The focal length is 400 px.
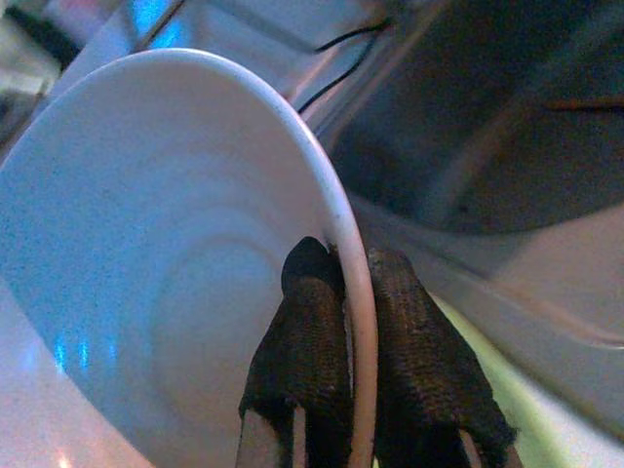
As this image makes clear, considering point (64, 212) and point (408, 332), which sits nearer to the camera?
point (408, 332)

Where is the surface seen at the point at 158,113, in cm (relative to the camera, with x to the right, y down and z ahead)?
(-4.7, -3.8, 11.9)

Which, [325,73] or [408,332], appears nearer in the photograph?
[408,332]

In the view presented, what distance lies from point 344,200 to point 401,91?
408mm

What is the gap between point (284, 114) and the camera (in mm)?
78

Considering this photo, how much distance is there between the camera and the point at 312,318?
6.6cm

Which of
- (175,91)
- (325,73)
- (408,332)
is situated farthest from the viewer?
(325,73)

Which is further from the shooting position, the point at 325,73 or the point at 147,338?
the point at 325,73

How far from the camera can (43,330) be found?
0.502ft

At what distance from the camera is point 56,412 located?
5.81 inches

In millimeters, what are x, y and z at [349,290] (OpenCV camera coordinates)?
(6, 9, 71)

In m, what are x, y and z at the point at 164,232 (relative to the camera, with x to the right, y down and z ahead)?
(-0.056, -0.002, 0.148)

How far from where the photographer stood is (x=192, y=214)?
14.1cm

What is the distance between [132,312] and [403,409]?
129 millimetres

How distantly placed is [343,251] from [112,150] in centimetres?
10.1

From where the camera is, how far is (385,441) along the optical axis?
6.2 cm

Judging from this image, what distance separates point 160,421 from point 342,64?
0.46 metres

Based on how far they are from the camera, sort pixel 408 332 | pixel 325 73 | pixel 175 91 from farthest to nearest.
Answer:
pixel 325 73, pixel 175 91, pixel 408 332

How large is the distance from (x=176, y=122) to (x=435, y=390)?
103mm

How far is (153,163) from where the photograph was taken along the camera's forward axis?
135mm

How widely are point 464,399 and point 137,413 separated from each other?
0.13 meters

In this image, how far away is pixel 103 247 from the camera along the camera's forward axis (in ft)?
0.50

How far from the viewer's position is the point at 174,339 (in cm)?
14.8
